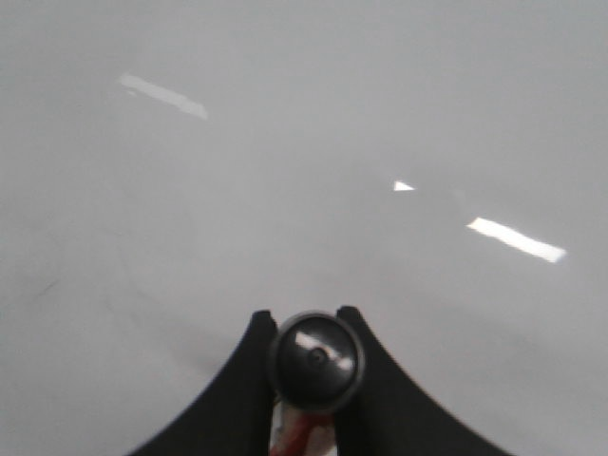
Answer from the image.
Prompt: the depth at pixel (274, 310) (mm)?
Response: 195 millimetres from the camera.

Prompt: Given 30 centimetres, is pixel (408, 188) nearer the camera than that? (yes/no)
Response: yes

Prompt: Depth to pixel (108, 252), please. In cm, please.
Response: It's 21.4 centimetres away.

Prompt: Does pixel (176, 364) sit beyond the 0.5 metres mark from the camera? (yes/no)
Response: no

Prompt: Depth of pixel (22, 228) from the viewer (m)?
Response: Somewhere near 0.225 metres.

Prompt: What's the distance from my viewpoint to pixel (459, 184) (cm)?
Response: Roughly 17.4 centimetres.

